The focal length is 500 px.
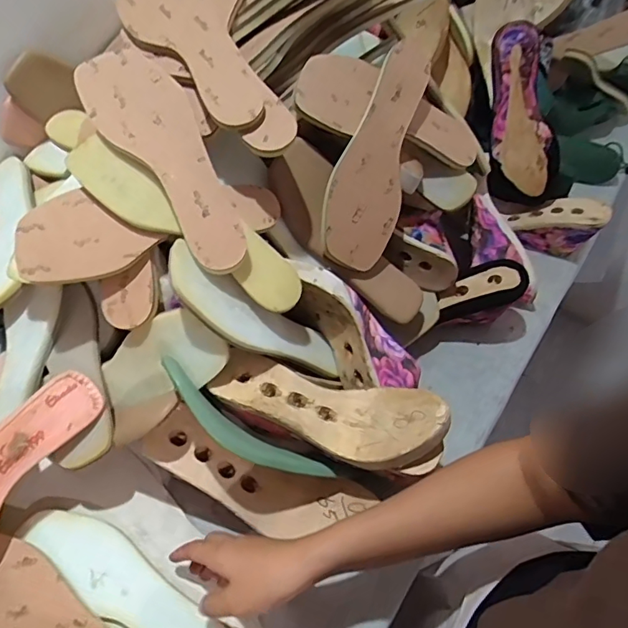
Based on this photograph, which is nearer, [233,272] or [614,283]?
[233,272]

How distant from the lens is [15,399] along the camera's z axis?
0.514 m

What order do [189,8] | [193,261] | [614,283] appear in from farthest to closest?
1. [614,283]
2. [189,8]
3. [193,261]

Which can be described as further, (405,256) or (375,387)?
(405,256)

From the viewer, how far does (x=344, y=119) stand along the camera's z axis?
521 millimetres

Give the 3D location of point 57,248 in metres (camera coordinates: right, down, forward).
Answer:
(-0.234, -0.060, 0.456)

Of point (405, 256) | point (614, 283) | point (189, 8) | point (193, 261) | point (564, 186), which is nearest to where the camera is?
point (193, 261)

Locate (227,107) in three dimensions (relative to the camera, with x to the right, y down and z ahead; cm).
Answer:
(-7.8, -18.6, 44.9)

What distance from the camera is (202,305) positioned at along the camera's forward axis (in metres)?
0.446

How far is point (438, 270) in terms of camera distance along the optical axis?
60.3 cm

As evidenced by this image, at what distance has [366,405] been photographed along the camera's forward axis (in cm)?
50.4

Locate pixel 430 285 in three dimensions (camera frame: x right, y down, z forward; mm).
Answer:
(145, -35, 622)

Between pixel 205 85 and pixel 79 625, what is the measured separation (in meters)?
0.496

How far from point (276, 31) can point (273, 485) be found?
0.462 meters

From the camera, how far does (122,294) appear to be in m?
0.478

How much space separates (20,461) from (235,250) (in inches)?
10.72

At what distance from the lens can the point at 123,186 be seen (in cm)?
46.9

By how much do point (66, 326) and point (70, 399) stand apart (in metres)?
0.091

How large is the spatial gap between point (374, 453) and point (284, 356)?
0.132 metres

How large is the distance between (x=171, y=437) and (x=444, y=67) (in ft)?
2.003

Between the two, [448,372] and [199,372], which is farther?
[448,372]

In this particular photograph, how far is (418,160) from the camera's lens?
583 mm

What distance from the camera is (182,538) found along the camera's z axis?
1.642ft
